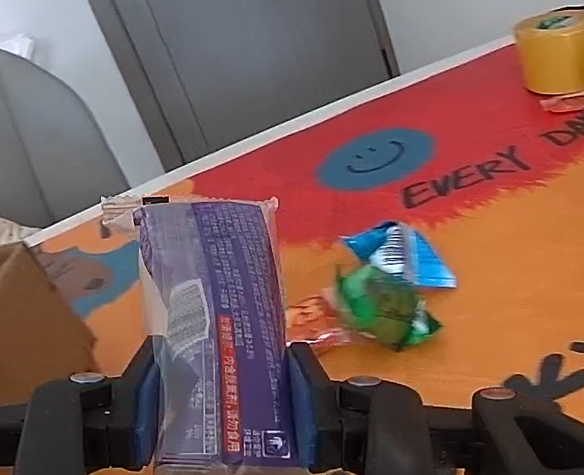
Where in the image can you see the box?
(17, 319)

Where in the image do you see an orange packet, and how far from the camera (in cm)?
(311, 319), 31.1 cm

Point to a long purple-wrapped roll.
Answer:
(212,303)

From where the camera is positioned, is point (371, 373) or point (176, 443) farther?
point (371, 373)

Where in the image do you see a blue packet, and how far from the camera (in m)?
(398, 257), 0.322 m

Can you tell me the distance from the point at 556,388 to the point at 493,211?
146 millimetres

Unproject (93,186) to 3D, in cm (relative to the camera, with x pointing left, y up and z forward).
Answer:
(32.1, 8.1, 96.4)

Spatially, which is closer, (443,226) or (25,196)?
(443,226)

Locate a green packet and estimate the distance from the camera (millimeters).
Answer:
(381, 307), 285 millimeters

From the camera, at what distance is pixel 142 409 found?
0.339ft

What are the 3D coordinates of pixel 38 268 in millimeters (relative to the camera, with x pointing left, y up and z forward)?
(131, -17, 303)

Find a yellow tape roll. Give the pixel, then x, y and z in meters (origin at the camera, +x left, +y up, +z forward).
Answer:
(559, 50), at (-0.213, 0.142, 0.438)

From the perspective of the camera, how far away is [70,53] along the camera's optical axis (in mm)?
1775

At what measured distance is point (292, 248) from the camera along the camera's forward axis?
0.409 metres

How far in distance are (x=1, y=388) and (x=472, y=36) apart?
1438mm

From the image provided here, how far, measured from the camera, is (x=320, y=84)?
2.050 meters

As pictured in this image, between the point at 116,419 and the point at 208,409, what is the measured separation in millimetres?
25

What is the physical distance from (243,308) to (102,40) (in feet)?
6.100

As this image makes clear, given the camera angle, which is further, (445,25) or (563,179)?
(445,25)

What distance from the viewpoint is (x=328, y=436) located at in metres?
0.096

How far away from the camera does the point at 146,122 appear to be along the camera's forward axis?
1.948m

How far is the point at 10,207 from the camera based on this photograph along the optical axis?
93.9 cm

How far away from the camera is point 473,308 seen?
1.019 feet
